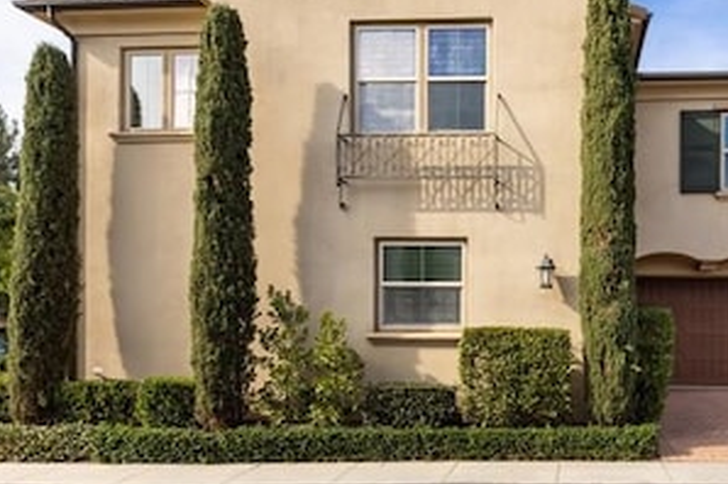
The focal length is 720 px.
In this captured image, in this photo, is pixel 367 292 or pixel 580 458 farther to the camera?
pixel 367 292

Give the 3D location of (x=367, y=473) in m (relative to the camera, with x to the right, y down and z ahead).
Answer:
(0.07, 2.82, 9.11)

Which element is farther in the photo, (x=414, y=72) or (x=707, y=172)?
(x=707, y=172)

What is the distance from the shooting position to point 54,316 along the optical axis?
1099 centimetres

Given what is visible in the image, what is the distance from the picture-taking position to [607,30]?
9.71m

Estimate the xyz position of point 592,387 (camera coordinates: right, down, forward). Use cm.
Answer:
(314, 196, 977)

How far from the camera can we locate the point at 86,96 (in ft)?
39.0

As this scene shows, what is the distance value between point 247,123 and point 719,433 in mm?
8344

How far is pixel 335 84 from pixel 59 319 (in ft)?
17.6

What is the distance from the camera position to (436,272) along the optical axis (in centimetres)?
1093

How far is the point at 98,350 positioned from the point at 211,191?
11.6 ft

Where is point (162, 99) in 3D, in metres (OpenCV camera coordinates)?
(-3.28, -2.38, 11.89)

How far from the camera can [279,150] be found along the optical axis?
1115 centimetres

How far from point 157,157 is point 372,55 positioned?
3.82 m

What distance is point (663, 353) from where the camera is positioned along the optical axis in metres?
10.0

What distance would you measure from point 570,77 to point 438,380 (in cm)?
492

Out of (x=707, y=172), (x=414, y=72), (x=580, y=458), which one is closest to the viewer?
(x=580, y=458)

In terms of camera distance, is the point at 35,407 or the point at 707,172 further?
the point at 707,172

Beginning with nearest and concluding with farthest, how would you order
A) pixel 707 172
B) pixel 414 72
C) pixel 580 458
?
pixel 580 458 → pixel 414 72 → pixel 707 172

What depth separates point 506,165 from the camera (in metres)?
10.6

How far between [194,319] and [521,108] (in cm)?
564

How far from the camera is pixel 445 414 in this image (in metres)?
10.3

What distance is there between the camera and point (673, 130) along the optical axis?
13.7 metres
